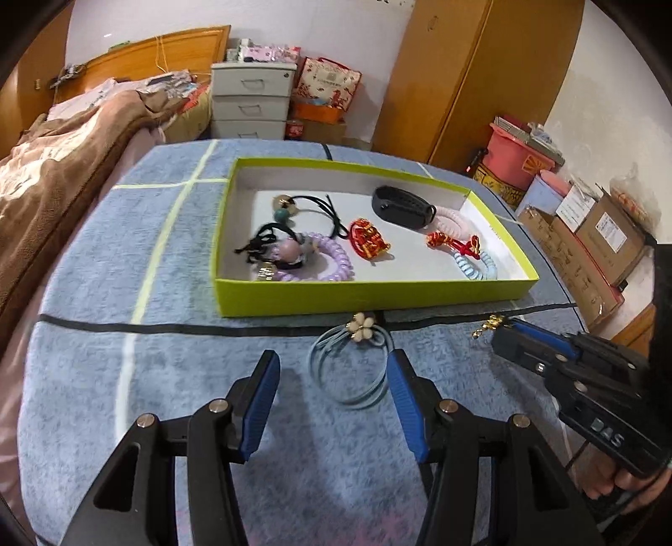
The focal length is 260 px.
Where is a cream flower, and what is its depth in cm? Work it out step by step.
Pixel: (360, 326)
Edge pixels: (352, 339), (370, 317)
Apparent size = sqrt((370 - 352)^2 + (339 - 317)^2) = 28 px
True size ≈ 1.6 cm
Distance from the camera = focal length * true size / apparent size = 260 * 1.6 / 28 = 14.9 cm
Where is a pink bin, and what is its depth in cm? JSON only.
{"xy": [512, 160], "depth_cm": 75.4}
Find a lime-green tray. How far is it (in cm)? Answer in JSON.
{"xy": [239, 298], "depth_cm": 12.9}
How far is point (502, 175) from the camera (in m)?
0.832
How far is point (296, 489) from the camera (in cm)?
9.3
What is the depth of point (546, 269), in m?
0.275
